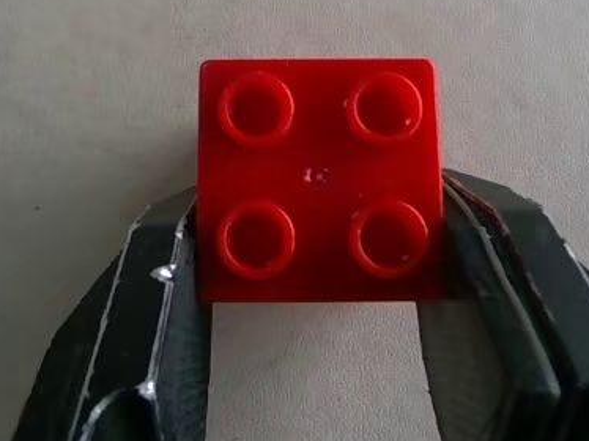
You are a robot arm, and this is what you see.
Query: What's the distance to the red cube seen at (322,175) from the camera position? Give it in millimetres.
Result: 79 mm
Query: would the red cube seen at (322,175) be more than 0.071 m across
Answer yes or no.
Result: no
